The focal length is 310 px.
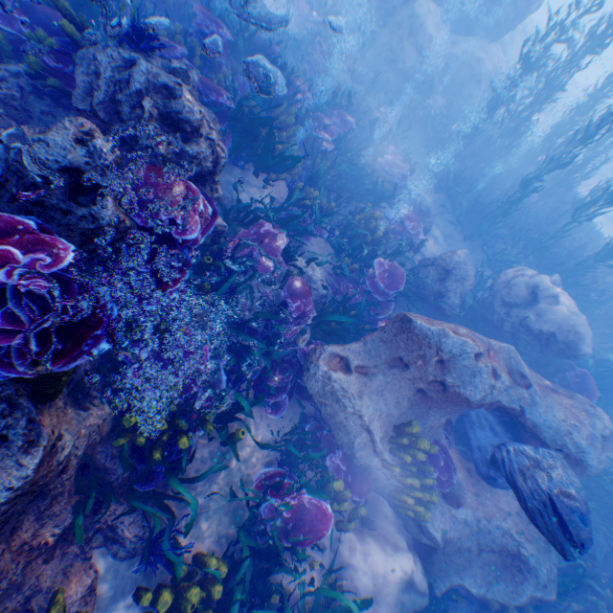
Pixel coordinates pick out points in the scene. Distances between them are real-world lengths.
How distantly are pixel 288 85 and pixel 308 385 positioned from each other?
25.2 feet

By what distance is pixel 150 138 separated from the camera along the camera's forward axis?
3.40m

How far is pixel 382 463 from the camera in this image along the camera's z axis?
218 inches

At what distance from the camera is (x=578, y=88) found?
85.7 feet

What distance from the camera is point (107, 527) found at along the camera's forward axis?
3.45 meters

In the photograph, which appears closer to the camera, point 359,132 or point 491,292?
point 491,292

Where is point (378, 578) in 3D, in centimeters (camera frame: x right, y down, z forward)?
(118, 441, 498)

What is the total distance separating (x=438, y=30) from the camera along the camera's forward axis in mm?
13328

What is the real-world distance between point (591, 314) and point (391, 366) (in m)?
10.6

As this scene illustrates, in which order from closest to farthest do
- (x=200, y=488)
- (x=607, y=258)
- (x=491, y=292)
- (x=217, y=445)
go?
(x=200, y=488) → (x=217, y=445) → (x=491, y=292) → (x=607, y=258)

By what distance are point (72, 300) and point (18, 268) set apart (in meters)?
0.34

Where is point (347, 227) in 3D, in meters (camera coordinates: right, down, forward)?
(1.11, -2.16, 8.36)

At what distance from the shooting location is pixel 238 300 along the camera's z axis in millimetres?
5594

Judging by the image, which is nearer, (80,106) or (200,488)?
(80,106)

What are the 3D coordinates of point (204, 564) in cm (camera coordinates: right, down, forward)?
(-125, 317, 376)

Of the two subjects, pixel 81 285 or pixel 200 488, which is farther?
pixel 200 488

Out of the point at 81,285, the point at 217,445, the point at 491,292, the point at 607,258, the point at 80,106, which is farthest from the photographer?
the point at 607,258

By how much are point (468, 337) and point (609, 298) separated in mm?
9354

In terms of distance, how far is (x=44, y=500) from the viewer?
2.71m

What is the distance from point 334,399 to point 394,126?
1270 centimetres

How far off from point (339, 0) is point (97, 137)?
63.2 feet

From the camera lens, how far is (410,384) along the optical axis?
18.7 ft

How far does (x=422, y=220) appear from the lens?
433 inches
